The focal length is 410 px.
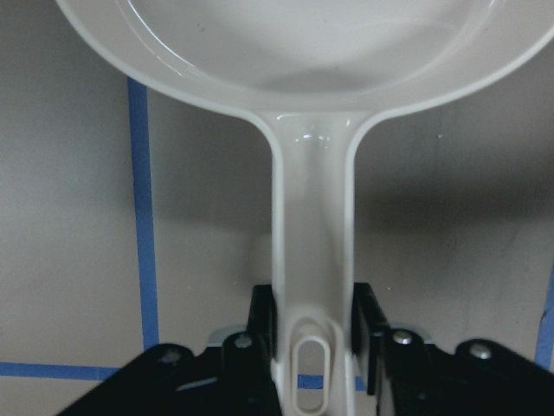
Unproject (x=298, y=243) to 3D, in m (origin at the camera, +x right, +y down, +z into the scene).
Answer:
(0.005, 0.014, 0.157)

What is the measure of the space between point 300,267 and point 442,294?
4.75 inches

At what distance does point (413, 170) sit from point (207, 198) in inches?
4.48

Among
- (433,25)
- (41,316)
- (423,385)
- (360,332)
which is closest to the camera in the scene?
(423,385)

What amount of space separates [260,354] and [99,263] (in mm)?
166

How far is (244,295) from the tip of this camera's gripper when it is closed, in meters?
0.087

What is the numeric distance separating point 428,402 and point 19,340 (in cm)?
25.9

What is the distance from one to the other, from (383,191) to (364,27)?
0.277 feet

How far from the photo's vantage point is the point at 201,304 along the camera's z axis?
0.786 feet

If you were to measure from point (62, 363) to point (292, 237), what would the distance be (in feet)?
0.623

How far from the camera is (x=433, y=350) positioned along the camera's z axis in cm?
10.9

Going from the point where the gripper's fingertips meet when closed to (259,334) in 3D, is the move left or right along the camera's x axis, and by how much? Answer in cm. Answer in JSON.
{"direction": "left", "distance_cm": 1.9}

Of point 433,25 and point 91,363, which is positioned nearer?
point 433,25

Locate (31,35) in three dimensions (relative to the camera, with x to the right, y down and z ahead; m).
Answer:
(-0.129, -0.088, 0.206)

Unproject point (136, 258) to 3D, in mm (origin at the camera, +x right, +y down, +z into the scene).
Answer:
(-85, 30, 234)

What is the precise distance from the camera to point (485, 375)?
97mm

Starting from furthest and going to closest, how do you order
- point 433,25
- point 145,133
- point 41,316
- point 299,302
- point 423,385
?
point 41,316 → point 145,133 → point 433,25 → point 299,302 → point 423,385

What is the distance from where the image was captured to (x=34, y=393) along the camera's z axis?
0.841ft

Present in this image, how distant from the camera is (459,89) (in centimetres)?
16.3

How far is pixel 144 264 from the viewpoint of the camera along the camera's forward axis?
0.769ft

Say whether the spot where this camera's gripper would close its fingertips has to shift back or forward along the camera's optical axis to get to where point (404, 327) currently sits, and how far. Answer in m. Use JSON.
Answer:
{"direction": "back", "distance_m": 0.043}

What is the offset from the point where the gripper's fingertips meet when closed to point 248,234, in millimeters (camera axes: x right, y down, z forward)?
(-32, -23, 70)

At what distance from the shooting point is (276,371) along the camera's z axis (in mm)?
151

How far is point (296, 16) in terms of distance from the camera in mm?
194

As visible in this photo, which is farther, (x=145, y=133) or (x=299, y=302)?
(x=145, y=133)

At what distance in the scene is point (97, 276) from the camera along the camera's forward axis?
237 millimetres

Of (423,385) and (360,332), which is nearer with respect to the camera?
(423,385)
